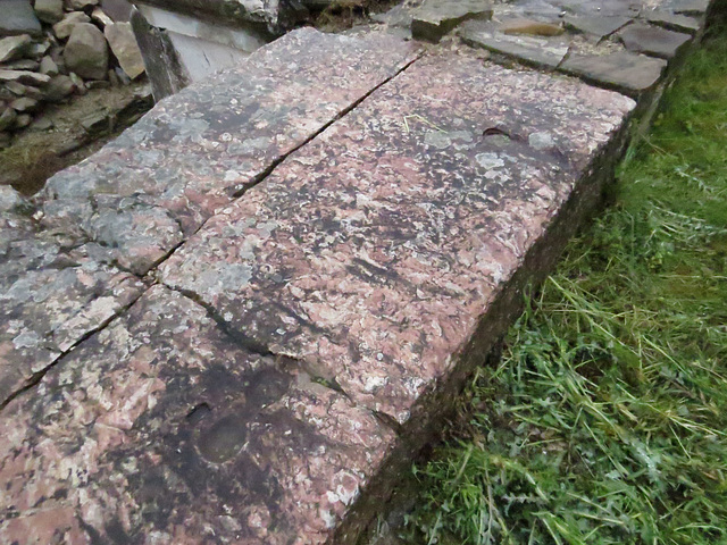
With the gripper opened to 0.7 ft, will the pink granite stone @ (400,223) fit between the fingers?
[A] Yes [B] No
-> [B] No
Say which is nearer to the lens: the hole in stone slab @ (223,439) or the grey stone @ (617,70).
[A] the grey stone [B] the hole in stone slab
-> [B] the hole in stone slab
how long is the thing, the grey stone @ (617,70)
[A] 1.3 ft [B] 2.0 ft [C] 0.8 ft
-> [C] 0.8 ft
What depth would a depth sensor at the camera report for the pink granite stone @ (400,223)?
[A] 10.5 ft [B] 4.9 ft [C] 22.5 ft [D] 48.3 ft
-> [B] 4.9 ft
